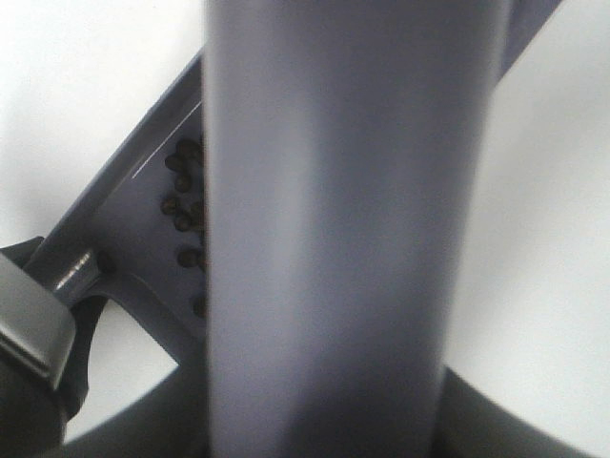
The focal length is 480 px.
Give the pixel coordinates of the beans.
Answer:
(182,224)

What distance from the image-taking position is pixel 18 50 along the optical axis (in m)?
0.209

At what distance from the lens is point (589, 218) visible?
19.4 cm

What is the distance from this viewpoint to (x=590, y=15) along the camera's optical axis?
0.588 feet

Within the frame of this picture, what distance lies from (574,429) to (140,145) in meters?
0.220

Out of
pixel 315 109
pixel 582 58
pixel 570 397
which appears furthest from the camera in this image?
pixel 570 397

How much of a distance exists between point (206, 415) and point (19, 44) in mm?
203

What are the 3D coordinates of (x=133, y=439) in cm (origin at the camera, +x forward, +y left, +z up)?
(6.3, 2.2, -3.0)

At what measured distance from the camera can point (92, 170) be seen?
0.217m

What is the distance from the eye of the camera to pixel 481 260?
0.203m

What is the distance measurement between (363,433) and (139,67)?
0.179 metres

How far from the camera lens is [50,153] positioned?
0.715 feet

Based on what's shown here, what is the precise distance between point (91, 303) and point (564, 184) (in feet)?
0.688

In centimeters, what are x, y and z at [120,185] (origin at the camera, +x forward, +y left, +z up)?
(19.4, 7.5, 1.1)

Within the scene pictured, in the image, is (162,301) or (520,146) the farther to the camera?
(162,301)

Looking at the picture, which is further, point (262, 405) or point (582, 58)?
point (582, 58)

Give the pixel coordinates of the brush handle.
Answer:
(334, 239)

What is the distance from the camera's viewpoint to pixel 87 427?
25.4 cm

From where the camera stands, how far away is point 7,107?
0.708 feet
